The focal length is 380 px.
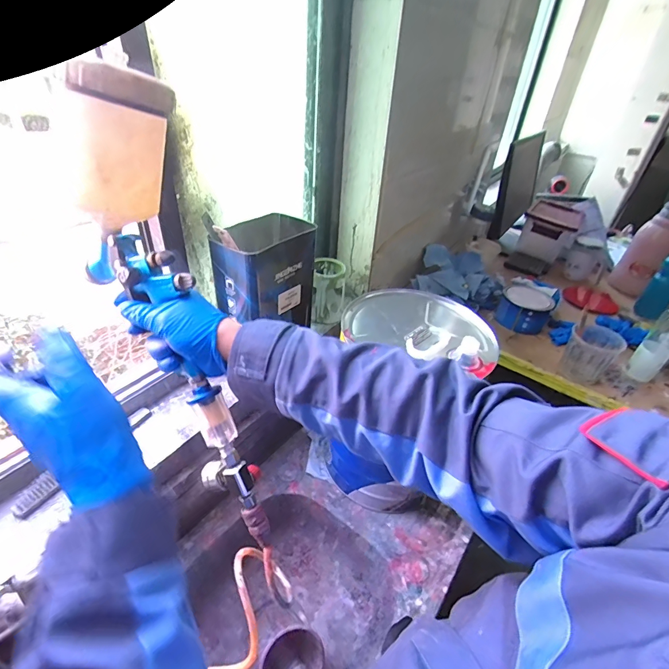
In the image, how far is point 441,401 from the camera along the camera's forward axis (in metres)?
0.324

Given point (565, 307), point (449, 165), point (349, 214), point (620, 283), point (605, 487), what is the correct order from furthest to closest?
1. point (449, 165)
2. point (620, 283)
3. point (565, 307)
4. point (349, 214)
5. point (605, 487)

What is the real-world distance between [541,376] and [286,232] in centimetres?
68.6

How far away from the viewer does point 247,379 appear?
14.33 inches

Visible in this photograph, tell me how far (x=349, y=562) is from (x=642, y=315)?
1.143m

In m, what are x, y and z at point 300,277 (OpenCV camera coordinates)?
(-0.060, -0.101, 0.680)

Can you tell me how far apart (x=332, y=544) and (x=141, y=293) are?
61.1cm

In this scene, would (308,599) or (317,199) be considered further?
(317,199)

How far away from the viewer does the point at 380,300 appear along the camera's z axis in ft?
2.242

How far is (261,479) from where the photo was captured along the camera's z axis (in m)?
0.754

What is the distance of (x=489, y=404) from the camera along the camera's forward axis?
0.309 metres

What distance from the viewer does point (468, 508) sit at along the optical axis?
0.297 metres

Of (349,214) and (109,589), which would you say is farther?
(349,214)

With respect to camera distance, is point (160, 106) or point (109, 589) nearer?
point (109, 589)

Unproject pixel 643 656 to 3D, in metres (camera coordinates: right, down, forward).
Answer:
(0.137, 0.143, 0.169)

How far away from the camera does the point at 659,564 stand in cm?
19.2

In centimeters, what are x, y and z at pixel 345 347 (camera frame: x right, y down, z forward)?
(1.0, 1.2, 35.6)

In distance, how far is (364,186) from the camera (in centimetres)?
82.8

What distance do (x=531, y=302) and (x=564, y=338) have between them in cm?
12.7

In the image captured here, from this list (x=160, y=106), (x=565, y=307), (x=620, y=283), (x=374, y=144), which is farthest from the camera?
(x=620, y=283)

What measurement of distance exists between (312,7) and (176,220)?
46.5 centimetres

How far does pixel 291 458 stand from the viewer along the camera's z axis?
2.576 ft

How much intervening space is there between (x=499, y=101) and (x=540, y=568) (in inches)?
78.83
